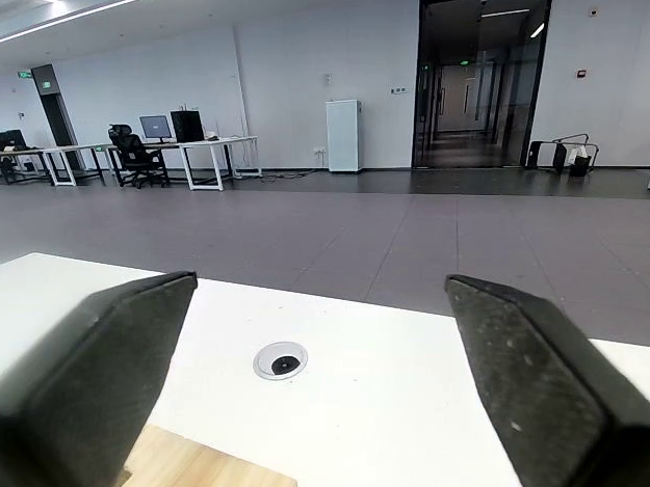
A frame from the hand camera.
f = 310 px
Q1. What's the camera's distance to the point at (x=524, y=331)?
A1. About 6.3 centimetres.

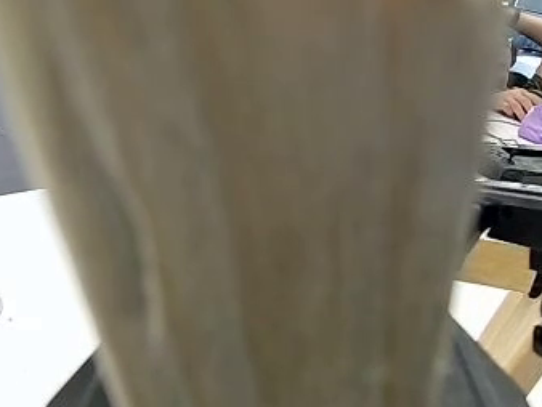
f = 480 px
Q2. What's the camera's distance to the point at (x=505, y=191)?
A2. About 15.3 centimetres.

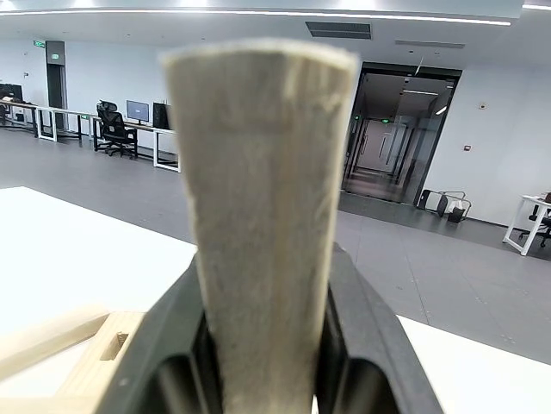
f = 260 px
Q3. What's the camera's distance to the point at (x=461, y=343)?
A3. About 37.0 centimetres.

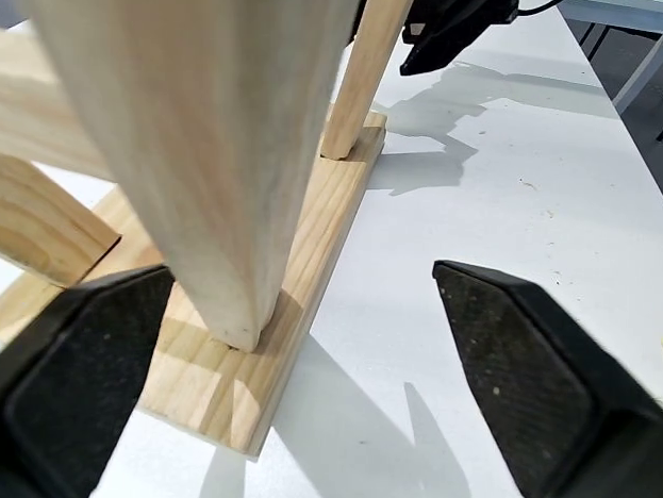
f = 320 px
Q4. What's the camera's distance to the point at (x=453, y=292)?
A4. About 9.4 centimetres.

